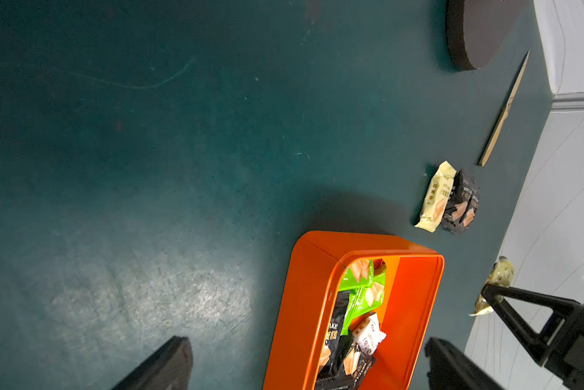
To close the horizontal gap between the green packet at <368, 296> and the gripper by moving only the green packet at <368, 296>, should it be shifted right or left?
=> left
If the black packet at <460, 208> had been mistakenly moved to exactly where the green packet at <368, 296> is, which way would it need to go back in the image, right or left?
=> right
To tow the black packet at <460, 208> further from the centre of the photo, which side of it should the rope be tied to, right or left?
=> right
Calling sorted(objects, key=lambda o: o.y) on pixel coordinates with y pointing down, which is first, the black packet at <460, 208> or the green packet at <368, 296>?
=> the black packet
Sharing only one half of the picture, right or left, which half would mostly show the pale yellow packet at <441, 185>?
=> right
